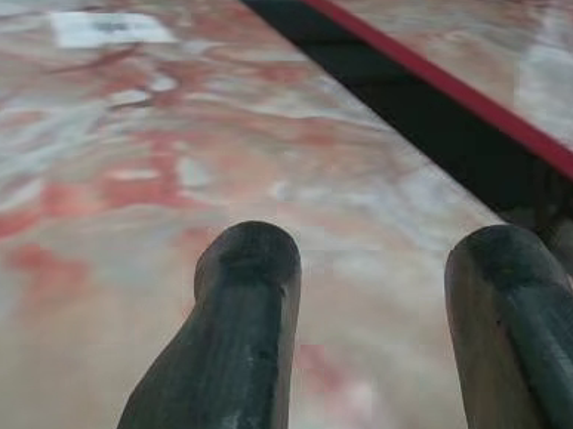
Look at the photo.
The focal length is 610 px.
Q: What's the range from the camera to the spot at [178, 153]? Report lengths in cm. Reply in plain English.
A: It's about 35.8 cm away.
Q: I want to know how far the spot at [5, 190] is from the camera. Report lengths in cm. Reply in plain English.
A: That's 30.8 cm.
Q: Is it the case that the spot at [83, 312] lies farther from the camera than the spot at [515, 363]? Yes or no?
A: Yes
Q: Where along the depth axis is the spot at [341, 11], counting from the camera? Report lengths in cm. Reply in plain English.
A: The depth is 65.7 cm.
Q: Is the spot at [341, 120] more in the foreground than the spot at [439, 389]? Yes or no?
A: No
